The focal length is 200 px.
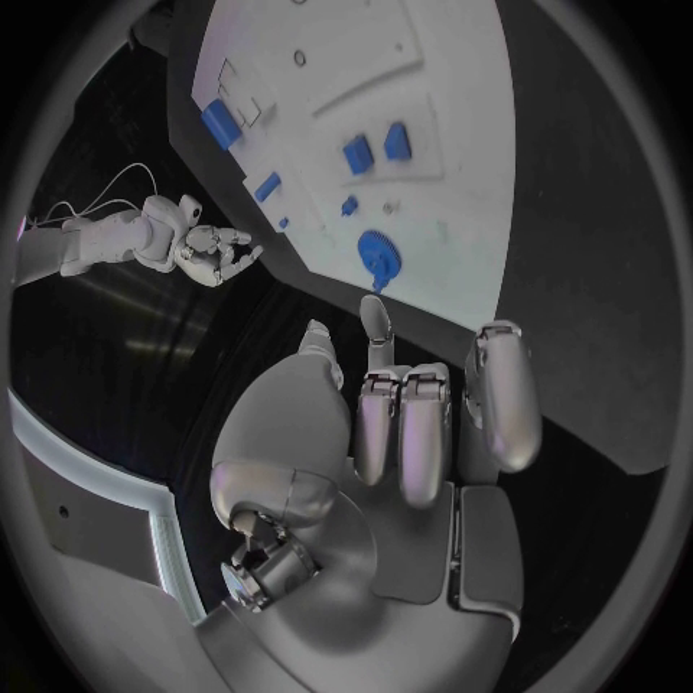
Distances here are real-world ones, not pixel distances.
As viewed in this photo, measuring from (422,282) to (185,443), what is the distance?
1.712 meters

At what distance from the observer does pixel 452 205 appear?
0.416ft

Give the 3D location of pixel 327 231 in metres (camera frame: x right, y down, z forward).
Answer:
(-0.032, -0.135, 0.265)

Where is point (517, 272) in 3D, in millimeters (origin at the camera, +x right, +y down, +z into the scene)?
(145, -51, 123)

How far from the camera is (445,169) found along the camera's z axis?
0.109 m

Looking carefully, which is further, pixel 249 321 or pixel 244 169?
pixel 249 321

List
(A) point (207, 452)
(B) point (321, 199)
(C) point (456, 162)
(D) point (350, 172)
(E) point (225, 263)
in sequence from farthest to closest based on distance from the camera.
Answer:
(A) point (207, 452)
(E) point (225, 263)
(B) point (321, 199)
(D) point (350, 172)
(C) point (456, 162)

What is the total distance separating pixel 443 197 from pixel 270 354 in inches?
36.86

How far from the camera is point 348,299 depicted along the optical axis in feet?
1.327

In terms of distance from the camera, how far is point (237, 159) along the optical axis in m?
0.241

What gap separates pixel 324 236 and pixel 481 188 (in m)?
0.226

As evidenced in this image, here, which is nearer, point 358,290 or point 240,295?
point 358,290

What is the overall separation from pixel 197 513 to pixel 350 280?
4.515 ft

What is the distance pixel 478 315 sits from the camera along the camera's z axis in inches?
7.52

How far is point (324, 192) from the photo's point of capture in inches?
8.11

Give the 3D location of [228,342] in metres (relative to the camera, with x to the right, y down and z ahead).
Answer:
(-0.804, -0.017, 1.157)

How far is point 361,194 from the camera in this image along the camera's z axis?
0.176 metres

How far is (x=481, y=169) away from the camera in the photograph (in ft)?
0.300

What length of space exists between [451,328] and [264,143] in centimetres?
32.3

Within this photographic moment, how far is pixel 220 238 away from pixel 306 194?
21.5 cm

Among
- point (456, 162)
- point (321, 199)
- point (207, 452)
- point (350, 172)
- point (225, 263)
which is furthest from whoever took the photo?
point (207, 452)

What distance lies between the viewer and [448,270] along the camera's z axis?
0.180m

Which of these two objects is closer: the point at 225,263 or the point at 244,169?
the point at 244,169
